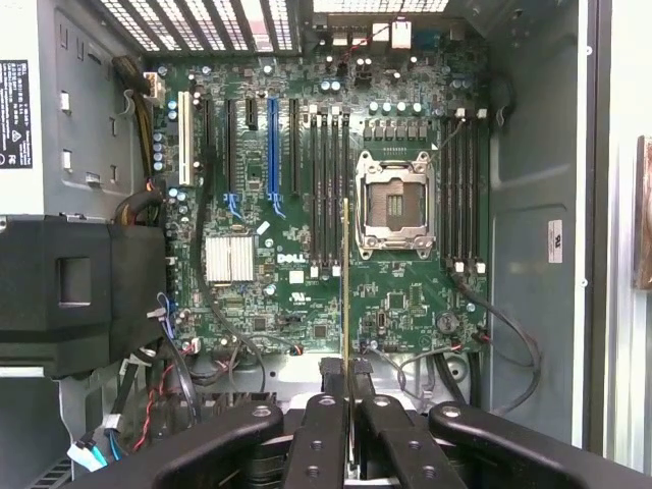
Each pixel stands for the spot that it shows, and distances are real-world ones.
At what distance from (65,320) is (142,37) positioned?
0.812 feet

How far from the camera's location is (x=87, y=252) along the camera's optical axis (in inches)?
10.21

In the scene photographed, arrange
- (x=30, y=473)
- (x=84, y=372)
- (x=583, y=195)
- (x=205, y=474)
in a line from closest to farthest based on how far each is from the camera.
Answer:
(x=205, y=474)
(x=583, y=195)
(x=84, y=372)
(x=30, y=473)

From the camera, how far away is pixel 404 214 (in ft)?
1.269

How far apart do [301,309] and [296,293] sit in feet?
0.051

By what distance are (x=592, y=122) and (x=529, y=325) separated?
160 mm

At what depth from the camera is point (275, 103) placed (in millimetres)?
380

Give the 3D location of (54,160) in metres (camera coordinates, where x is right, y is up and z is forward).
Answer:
(-0.173, 0.057, 0.254)

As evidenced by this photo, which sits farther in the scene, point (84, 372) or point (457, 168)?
point (457, 168)

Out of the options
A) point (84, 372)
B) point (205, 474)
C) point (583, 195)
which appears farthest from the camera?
point (84, 372)

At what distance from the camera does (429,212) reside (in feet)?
1.268

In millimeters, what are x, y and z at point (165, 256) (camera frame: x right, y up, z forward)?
(-146, -6, 366)

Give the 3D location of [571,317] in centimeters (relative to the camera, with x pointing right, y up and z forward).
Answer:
(16.5, -4.6, 26.6)

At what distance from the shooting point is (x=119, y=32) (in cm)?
33.3

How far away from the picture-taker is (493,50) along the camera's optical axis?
1.235 ft

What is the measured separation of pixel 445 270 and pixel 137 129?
320mm

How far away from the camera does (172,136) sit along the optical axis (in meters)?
0.384

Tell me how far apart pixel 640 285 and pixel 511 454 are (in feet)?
1.426

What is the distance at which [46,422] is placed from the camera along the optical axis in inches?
13.66

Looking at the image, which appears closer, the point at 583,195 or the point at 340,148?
the point at 583,195

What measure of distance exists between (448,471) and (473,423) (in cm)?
2.5

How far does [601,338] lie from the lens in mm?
241
